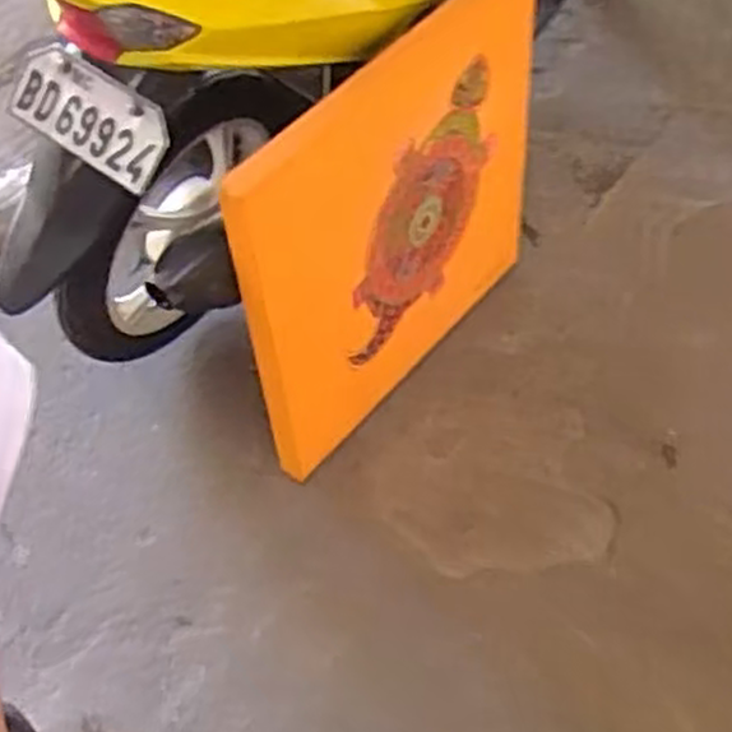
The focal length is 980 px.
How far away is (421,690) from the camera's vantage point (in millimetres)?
1486

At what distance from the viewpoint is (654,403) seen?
68.93 inches

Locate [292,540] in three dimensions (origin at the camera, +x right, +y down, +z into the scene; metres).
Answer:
(-0.116, 0.267, 1.546)

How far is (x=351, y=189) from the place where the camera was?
1316mm

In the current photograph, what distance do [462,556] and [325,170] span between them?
2.201ft

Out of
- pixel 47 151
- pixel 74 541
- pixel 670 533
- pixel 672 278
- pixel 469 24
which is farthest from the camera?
pixel 672 278

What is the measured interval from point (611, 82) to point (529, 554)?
3.581ft

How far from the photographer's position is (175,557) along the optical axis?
59.60 inches

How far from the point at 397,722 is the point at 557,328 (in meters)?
0.73

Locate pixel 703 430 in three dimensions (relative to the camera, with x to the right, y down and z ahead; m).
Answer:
(0.560, 0.104, 1.734)

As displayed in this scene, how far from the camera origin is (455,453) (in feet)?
5.43

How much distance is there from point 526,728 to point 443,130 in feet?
2.85

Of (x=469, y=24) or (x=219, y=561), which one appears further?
(x=219, y=561)

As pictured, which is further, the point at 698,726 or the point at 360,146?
the point at 698,726

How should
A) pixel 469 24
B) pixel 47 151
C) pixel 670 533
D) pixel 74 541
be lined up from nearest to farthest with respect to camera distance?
pixel 47 151
pixel 469 24
pixel 74 541
pixel 670 533

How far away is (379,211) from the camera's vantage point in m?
1.37

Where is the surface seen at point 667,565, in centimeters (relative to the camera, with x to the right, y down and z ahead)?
(46.8, 30.9, 163.5)

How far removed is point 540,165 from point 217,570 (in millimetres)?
1049

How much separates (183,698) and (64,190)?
2.404 feet

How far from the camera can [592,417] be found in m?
1.73

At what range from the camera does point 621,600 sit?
1.61m

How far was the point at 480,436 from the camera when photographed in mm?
1676

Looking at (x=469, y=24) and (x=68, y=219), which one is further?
(x=469, y=24)
